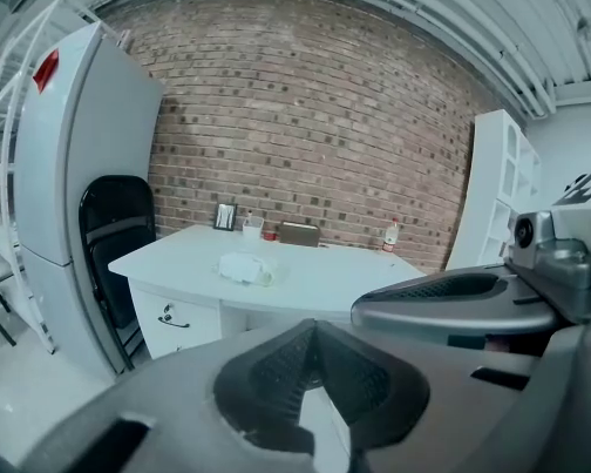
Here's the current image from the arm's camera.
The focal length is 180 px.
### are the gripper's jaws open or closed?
slightly open

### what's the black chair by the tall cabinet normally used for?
sitting on

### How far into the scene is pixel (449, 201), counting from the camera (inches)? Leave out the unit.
40.0

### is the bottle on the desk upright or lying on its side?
upright

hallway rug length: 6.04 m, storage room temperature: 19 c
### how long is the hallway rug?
6.04 m

